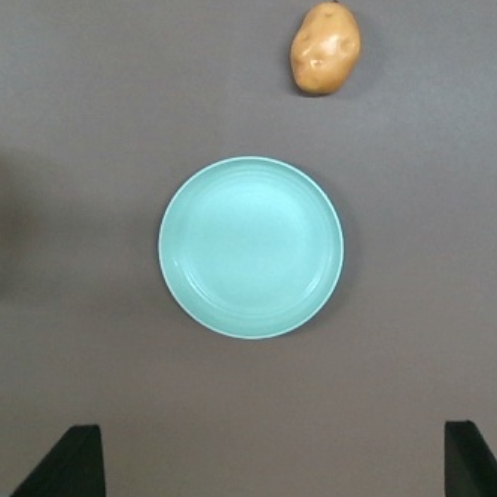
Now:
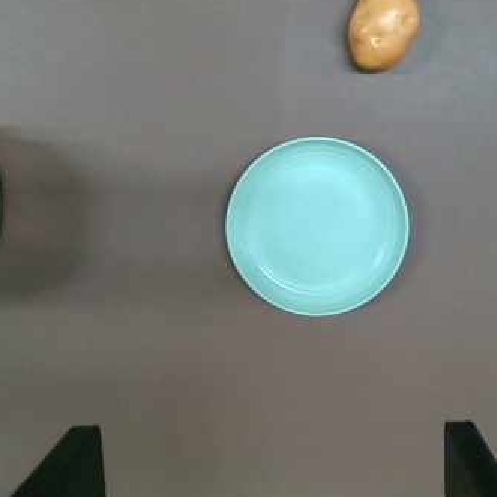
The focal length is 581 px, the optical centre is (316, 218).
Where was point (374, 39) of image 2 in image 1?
[313, 62]
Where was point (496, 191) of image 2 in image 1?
[433, 221]
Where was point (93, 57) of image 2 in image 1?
[37, 65]
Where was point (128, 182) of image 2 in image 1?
[64, 192]
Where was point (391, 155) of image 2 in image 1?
[330, 179]
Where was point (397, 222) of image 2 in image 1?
[332, 248]
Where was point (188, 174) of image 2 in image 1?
[125, 188]
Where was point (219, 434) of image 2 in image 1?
[143, 458]
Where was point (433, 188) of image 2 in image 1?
[371, 215]
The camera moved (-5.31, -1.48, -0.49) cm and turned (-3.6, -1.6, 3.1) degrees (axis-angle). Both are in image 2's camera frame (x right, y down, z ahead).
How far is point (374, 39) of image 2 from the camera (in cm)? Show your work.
In image 1: (313, 62)
Lens distortion: small
With the camera's turn undone = (313, 62) rotated by (3.6, 1.6, -3.1) degrees = (320, 22)
Disparity in x = 320 − 374 = -54 px
Pixels from centre = 320 − 316 = 4 px
Depth = (focal length × move right − pixels from centre × move ahead) ÷ disparity = (581 × (-5.31) − 4 × (-0.49)) ÷ (-54) = (-3085.11 − (-1.96)) ÷ (-54) = -3083.15 ÷ (-54) = 57.1 cm
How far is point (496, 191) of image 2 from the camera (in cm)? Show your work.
In image 1: (433, 221)
Lens distortion: small
With the camera's turn undone = (433, 221) rotated by (3.6, 1.6, -3.1) degrees = (449, 178)
Disparity in x = 449 − 496 = -47 px
Pixels from centre = 449 − 316 = 133 px
Depth = (focal length × move right − pixels from centre × move ahead) ÷ disparity = (581 × (-5.31) − 133 × (-0.49)) ÷ (-47) = (-3085.11 − (-65.17)) ÷ (-47) = -3019.94 ÷ (-47) = 64.3 cm
